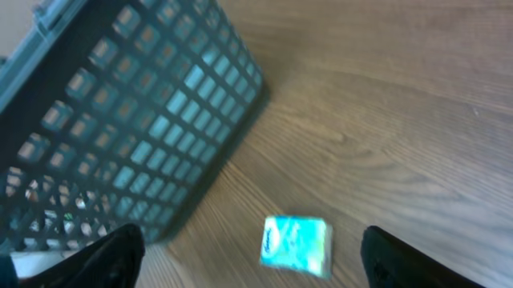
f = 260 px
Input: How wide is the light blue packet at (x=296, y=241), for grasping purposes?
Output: 5.2 centimeters.
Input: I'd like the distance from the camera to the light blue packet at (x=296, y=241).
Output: 27.3 centimeters.
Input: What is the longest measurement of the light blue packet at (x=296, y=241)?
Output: 7.4 centimeters.
